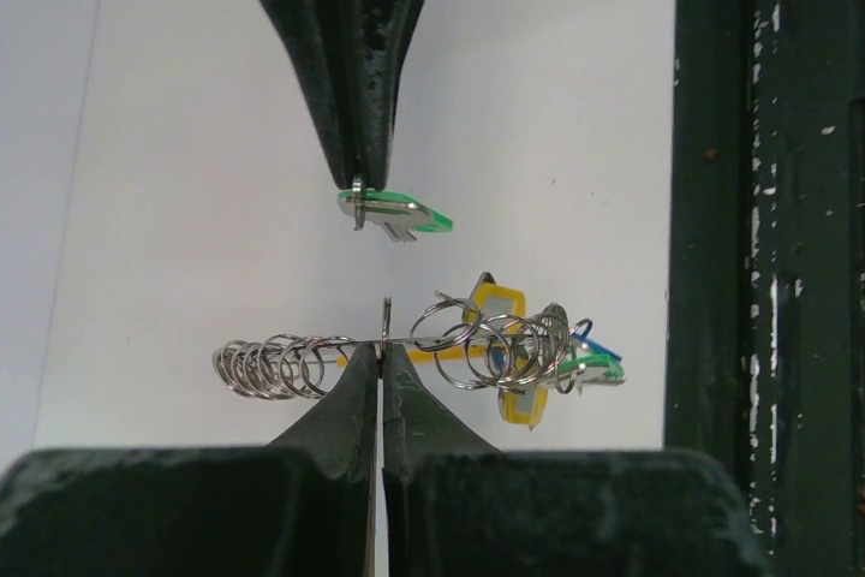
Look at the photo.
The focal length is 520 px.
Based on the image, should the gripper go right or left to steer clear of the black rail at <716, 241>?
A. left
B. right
A

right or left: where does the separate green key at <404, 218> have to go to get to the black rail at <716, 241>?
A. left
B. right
B

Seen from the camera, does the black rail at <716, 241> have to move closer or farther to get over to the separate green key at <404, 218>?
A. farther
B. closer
B

